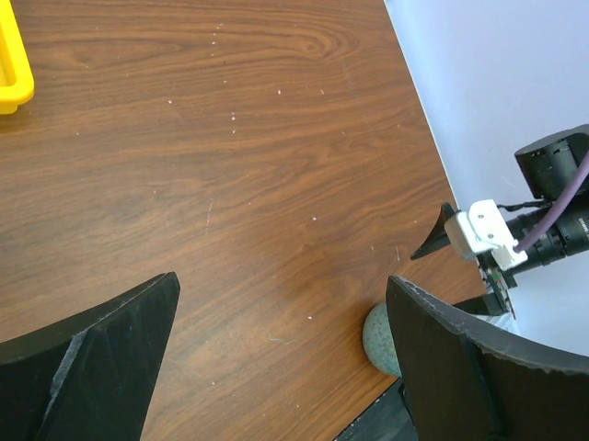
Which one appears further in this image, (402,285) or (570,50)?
(570,50)

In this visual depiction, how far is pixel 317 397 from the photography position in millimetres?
474

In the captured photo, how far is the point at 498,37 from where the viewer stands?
651 millimetres

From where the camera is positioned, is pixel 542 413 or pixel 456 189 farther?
pixel 456 189

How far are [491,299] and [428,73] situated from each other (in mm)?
582

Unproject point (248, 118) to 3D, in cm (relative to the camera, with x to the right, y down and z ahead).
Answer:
(-7.0, -14.3, 49.0)

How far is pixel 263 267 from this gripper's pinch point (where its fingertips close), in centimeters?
31.9

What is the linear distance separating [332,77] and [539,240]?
0.40 m

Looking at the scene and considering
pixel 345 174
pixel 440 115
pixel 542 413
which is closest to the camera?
pixel 542 413

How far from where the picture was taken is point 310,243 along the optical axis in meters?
0.51

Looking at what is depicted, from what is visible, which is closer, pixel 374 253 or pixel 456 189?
pixel 374 253

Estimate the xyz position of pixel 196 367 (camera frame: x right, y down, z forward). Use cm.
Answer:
(-11.5, 15.9, 39.3)

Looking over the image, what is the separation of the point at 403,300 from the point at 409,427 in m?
0.54

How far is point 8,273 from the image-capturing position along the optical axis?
316 mm

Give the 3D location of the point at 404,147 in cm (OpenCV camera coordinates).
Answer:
(19.8, -14.5, 68.1)

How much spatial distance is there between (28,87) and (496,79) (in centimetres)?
72.7

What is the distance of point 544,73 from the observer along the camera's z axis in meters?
0.62

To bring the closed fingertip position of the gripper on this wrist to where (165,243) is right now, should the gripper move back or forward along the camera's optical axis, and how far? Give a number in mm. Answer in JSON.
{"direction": "forward", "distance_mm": 250}

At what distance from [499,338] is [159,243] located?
1.217 feet

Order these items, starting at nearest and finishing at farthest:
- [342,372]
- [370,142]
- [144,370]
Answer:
[144,370] < [342,372] < [370,142]

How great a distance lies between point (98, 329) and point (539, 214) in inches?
16.11

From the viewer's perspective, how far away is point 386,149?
64.6cm

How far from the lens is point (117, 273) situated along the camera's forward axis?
0.37 meters

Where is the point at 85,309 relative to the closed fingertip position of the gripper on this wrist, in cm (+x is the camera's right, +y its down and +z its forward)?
(-20.0, 5.9, 19.6)

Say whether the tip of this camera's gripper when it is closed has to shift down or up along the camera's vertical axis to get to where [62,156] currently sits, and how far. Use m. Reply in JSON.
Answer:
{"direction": "up", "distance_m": 0.091}

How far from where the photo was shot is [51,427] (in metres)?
0.07

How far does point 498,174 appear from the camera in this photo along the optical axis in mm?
727
